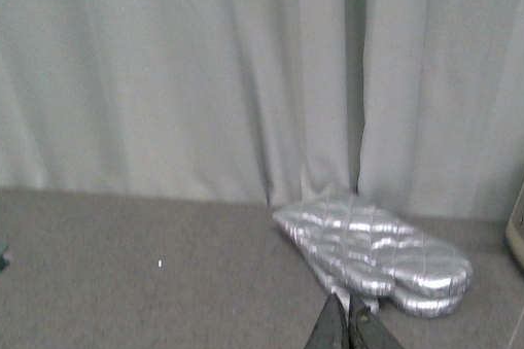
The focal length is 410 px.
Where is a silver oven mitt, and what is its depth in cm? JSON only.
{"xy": [361, 249], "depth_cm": 55.0}
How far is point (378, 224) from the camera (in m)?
0.593
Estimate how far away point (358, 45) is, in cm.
57.2
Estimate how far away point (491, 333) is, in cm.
48.0
